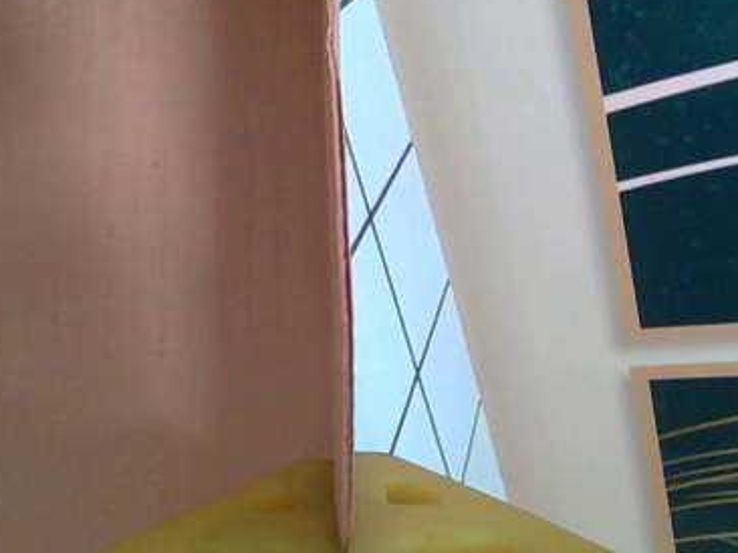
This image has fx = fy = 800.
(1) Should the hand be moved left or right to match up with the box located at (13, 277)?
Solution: left
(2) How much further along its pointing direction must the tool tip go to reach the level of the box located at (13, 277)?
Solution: 3.2 centimetres
